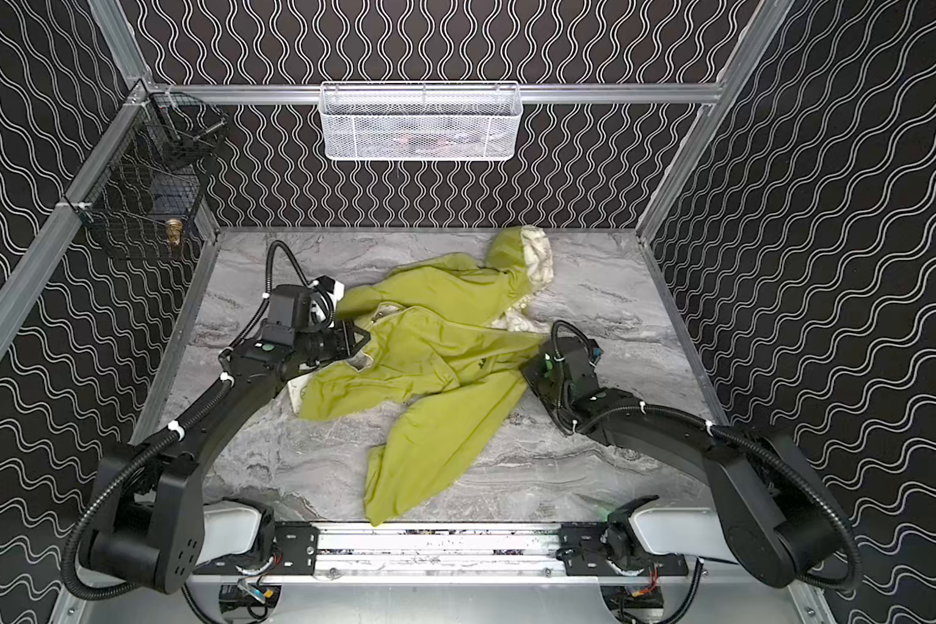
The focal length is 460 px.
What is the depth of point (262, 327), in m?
0.68
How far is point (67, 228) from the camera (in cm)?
69.5
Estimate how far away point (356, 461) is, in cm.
87.0
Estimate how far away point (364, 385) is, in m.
0.94
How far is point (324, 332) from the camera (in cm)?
75.4
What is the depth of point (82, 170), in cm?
76.2
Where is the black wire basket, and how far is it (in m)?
(143, 190), 0.955 m
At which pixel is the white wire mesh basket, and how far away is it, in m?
(475, 126), 0.959 m
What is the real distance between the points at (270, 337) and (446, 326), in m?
0.45
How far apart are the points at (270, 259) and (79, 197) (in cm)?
33.6
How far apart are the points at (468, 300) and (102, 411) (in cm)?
73.4
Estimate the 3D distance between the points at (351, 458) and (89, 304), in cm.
53.8
